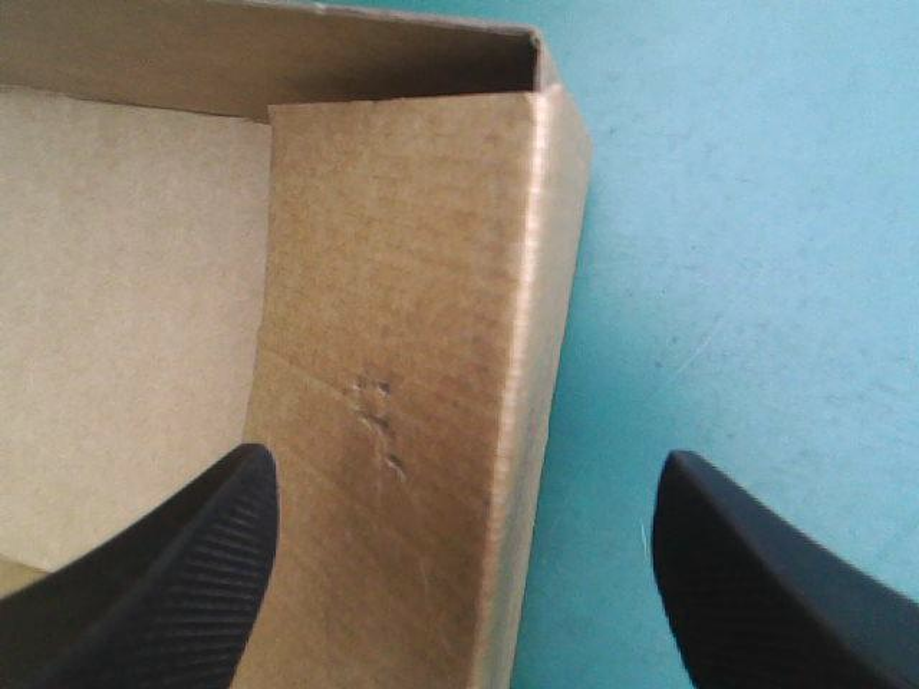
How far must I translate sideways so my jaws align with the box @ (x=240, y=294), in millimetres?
Seen from the wrist camera, the box is offset from the fingertips by 80 mm to the left.
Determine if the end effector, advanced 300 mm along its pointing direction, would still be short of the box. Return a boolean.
false
